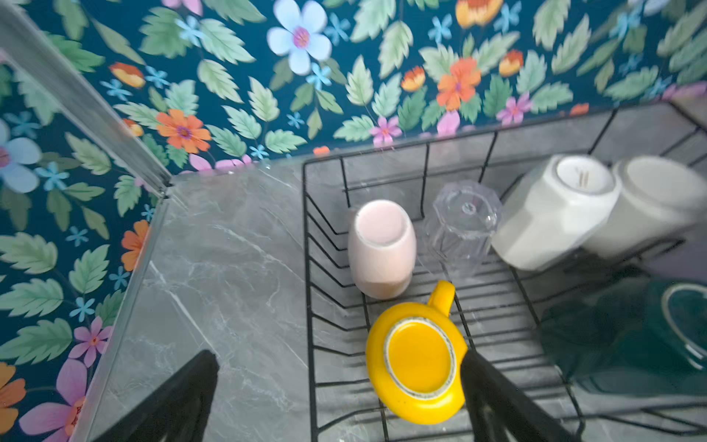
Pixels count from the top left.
Query: How far into the scene is the spot at 263,215, counting from the camera in mm? Answer in JSON.
Result: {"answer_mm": 424}
Query: What's the length of the vector from the spot at 381,57 to the spot at 140,346 in mm? Answer in JSON.
Result: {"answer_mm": 517}
Query: Out of the spot at 576,204 and the spot at 101,179, which one is the farther away? Answer in JSON.
Result: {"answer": "spot at 101,179"}
Query: From the camera, how far is the spot at 507,324 in mm? Answer in JSON.
Result: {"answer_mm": 293}
Query: Looking at this photo, what's the depth of the spot at 381,57 in mm? Answer in JSON.
Result: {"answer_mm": 376}
Query: What's the z-distance of the spot at 140,346 from the camera in mm? Answer in JSON.
Result: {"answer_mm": 334}
